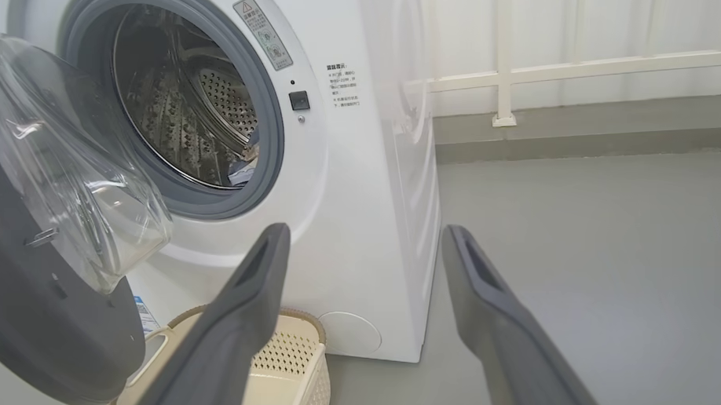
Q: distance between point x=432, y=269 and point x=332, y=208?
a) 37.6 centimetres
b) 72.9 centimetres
a
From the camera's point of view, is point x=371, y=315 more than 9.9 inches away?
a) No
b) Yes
b
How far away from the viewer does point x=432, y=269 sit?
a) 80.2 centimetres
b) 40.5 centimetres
a
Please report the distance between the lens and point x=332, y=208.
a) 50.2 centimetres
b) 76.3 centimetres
a
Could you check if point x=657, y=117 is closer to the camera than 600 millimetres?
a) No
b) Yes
a
